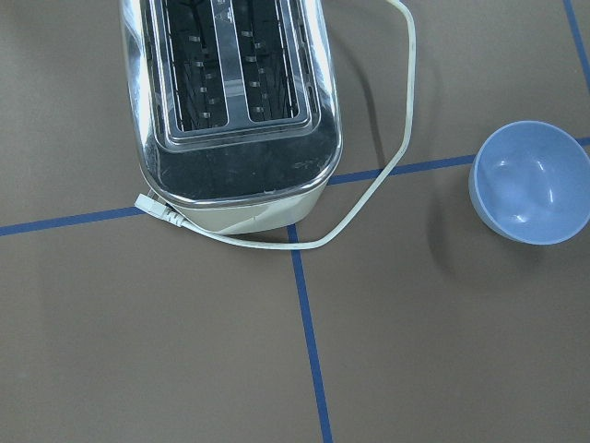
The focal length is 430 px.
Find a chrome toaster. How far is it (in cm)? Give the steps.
Location: (231, 101)
Endpoints: (133, 122), (336, 99)
Size in pixels = sqrt((336 - 133)**2 + (122 - 99)**2) = 204 px
Physical size ~ 14.8 cm
Distance from the camera = focal length * physical size / size in pixels = 430 * 14.8 / 204 = 31.2 cm
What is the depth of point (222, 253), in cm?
47.6
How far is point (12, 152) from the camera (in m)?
0.482
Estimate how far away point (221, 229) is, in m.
0.414
